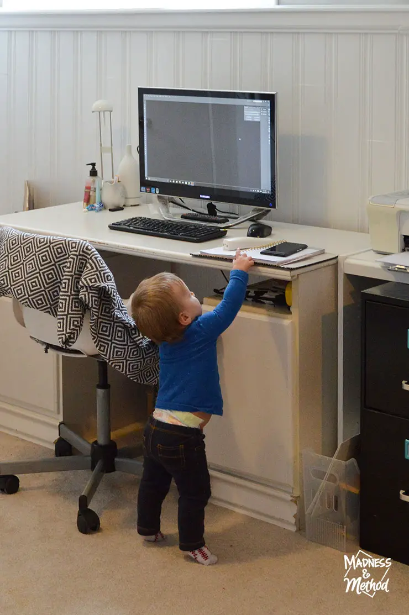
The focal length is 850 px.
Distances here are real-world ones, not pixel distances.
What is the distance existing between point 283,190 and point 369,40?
59 centimetres

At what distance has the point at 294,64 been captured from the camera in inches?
112

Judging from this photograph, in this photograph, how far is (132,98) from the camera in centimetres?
331

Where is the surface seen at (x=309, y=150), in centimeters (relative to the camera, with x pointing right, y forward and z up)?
(36, 288, 53)

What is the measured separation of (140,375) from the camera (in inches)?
96.7

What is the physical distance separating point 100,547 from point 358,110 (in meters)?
1.56

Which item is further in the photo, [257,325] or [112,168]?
[112,168]

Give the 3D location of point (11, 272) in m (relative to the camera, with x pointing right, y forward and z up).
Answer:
(-0.54, 2.37, 0.10)

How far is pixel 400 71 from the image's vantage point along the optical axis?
261 centimetres

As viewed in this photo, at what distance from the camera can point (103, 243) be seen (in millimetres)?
2674

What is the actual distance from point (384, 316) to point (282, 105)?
1.03 meters

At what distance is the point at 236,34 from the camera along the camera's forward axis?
2.96m

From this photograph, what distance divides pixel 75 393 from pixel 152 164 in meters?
0.87

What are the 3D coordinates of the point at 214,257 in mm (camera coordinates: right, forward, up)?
(28, 2428, 143)

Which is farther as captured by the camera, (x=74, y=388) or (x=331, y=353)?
(x=74, y=388)

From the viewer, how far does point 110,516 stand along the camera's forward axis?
2.60 meters

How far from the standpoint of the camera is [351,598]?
85.0 inches

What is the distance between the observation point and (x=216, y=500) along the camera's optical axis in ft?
8.82

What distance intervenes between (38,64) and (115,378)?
1.41 m

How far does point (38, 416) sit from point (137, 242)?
86cm

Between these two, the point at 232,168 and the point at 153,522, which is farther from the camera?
the point at 232,168
